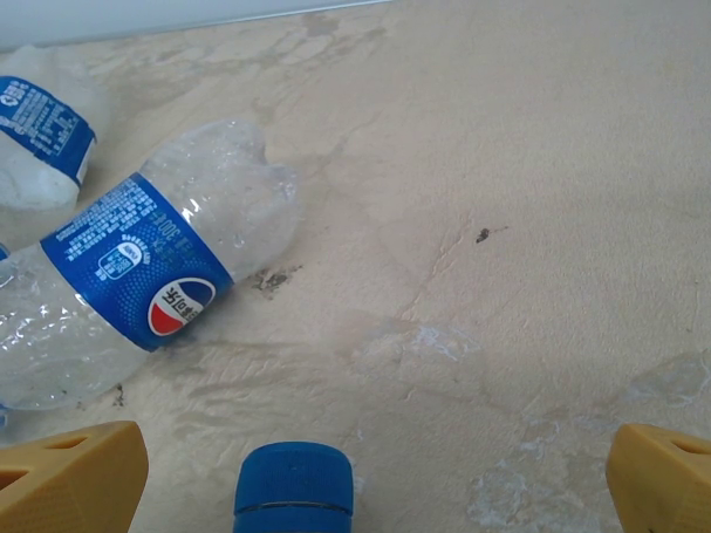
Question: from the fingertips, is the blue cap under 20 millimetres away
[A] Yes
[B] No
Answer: B

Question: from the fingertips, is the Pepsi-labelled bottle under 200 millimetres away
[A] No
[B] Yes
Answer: B

